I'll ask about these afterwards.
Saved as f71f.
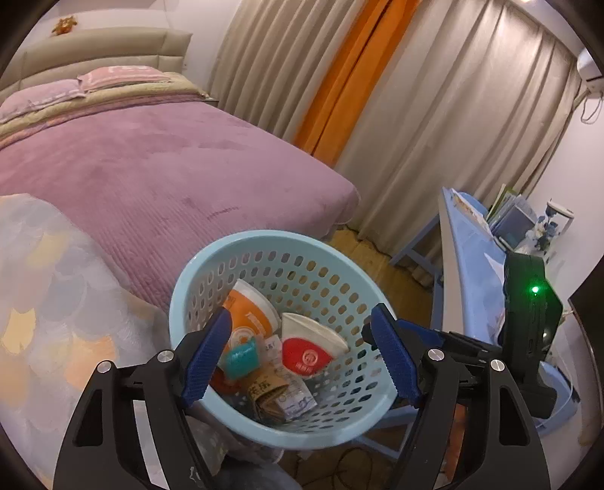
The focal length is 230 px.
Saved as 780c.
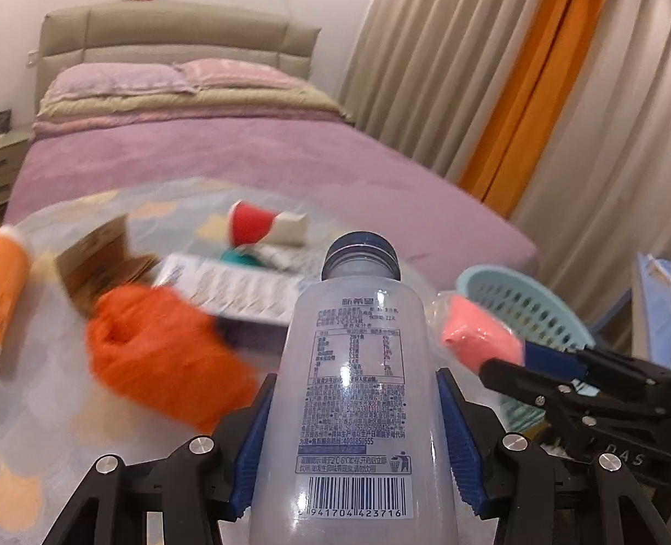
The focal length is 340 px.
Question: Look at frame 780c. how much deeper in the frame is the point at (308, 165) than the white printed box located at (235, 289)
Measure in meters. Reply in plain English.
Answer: That's about 0.917 metres.

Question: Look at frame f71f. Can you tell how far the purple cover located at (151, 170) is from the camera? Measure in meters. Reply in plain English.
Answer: It's about 0.584 metres away.

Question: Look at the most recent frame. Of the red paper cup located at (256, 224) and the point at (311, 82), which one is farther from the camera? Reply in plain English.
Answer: The point at (311, 82) is more distant.

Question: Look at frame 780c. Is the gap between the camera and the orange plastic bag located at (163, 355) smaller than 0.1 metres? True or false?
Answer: false

